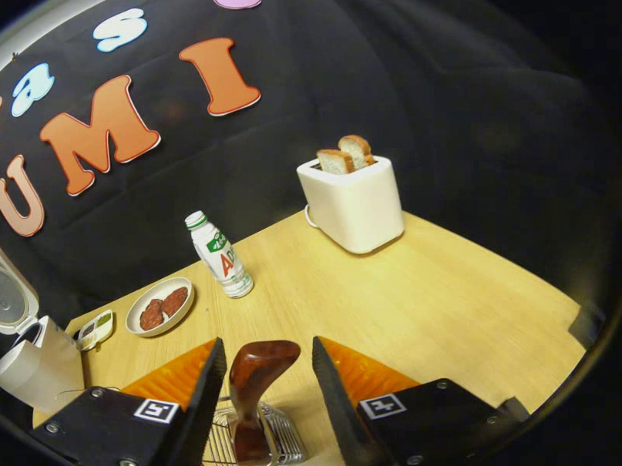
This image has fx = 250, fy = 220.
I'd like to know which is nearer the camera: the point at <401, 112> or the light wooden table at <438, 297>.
light wooden table at <438, 297>
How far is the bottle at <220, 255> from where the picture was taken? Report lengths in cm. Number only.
40.4
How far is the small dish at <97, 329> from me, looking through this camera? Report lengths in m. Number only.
0.435
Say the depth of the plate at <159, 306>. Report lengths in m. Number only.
0.468
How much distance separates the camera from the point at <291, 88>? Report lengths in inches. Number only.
23.1
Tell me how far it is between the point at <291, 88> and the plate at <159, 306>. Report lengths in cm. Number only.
73.8
